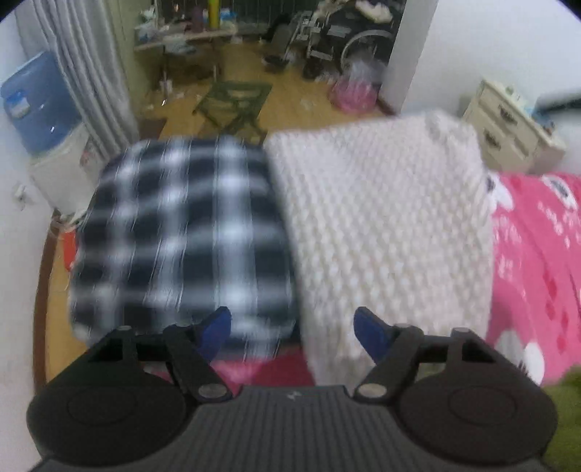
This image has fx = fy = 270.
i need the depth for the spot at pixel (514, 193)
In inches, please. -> 23.4 inches
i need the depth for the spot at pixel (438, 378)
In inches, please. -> 2.4 inches
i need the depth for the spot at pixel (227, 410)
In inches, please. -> 2.1 inches
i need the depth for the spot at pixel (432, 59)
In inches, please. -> 45.7 inches
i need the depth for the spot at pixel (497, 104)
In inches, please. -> 40.3 inches
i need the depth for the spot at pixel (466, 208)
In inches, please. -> 8.1 inches
